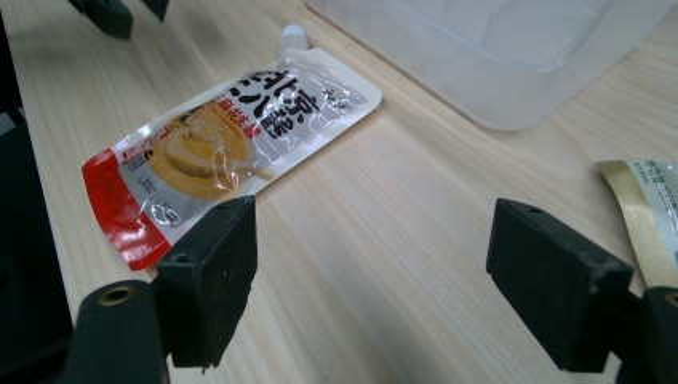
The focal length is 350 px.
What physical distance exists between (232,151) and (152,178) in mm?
42

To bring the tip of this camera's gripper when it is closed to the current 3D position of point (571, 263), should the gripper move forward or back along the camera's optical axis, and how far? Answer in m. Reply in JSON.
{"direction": "back", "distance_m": 0.045}

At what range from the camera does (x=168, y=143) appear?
188 millimetres

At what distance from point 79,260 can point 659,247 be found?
0.880ft

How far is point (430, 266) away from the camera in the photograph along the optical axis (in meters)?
0.156

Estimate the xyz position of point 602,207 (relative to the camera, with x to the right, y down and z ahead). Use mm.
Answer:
(123, 7, 162)

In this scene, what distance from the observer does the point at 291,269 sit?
163 millimetres

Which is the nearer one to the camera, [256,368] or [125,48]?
[256,368]

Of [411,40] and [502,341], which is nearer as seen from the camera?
[502,341]

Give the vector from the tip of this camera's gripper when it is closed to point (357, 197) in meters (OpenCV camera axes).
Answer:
(0.001, -0.004, 0.067)

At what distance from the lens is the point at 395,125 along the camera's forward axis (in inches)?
7.98

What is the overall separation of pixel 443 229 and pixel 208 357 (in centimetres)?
12.4

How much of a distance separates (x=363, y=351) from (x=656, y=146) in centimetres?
17.9

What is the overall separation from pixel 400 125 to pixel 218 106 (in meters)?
0.106

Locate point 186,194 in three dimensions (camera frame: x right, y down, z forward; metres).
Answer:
(-0.076, 0.001, 0.174)

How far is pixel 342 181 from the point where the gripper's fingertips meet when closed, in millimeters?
75

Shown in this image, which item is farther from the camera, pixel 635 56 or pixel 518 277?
pixel 635 56

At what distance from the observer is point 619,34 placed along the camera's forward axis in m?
0.162

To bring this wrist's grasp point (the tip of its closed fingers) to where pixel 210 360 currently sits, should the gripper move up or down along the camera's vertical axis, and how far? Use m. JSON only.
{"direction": "down", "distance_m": 0.026}

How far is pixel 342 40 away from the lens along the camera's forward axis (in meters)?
0.252

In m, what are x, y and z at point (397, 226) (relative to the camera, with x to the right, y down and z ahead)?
(0.028, 0.017, 0.168)

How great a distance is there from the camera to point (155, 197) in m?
0.172

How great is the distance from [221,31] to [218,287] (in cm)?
26.6

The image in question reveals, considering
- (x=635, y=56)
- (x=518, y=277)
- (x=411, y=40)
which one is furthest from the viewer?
(x=635, y=56)

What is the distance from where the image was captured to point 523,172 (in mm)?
176

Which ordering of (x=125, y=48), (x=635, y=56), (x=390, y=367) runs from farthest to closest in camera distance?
1. (x=125, y=48)
2. (x=635, y=56)
3. (x=390, y=367)

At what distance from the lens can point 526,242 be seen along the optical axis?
0.266 ft
